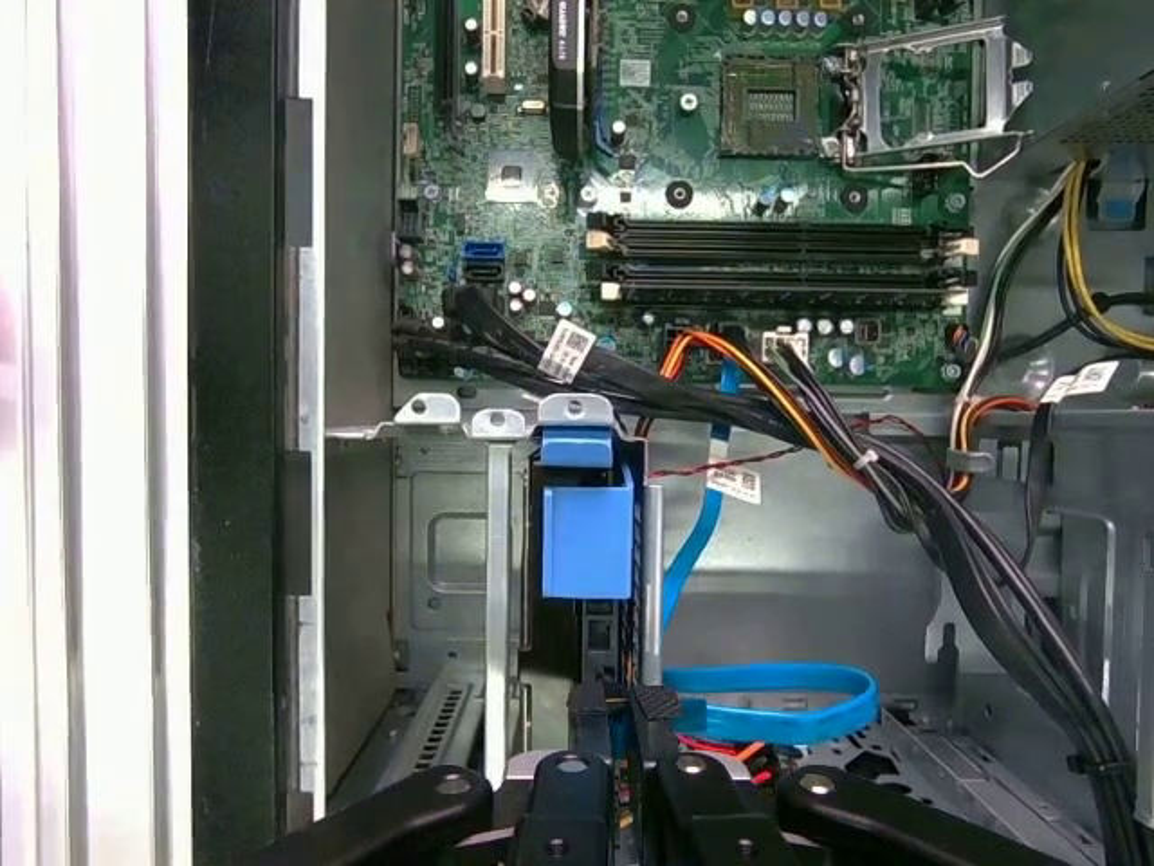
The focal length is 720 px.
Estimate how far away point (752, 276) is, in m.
0.296
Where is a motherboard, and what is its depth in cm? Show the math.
Pixel: (622, 166)
Endpoints: (400, 187), (969, 196)
Apparent size = sqrt((969 - 400)^2 + (196 - 187)^2) = 569 px
Actual size ≈ 24.3 cm
Depth = focal length * actual size / apparent size = 720 * 24.3 / 569 = 30.7 cm
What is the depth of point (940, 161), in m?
0.297
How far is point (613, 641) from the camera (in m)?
0.174
